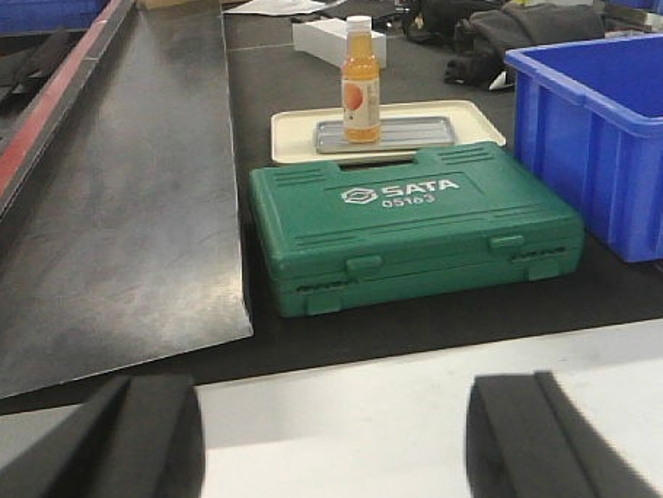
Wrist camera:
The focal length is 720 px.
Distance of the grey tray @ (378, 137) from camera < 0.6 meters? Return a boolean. false
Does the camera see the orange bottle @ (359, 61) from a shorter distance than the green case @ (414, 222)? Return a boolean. false
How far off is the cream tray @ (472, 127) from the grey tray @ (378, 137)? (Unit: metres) approx. 0.169 meters
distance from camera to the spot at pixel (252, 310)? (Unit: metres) approx. 0.769 meters
